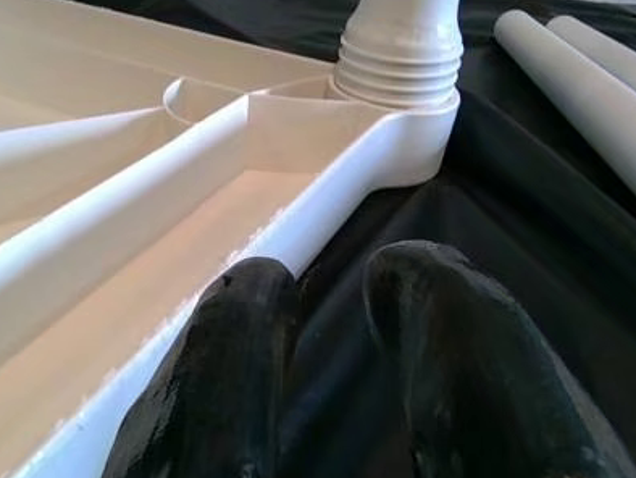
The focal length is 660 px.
Which one's nearer, the surface at 464,125 or the surface at 533,368?
surface at 533,368
Does the surface at 286,299 appear closer to the camera than the surface at 394,233 in this picture?
Yes.
depth from camera for the surface at 575,398
Answer in cm.
6.5
Checking: how far is the surface at 251,107 from my camera right now (cm)?
23.9
Distance from the surface at 533,368 to the surface at 286,299 (cm)?
3.2
Tell me the distance from the viewpoint to the surface at 538,262. Answer in cm.
22.6
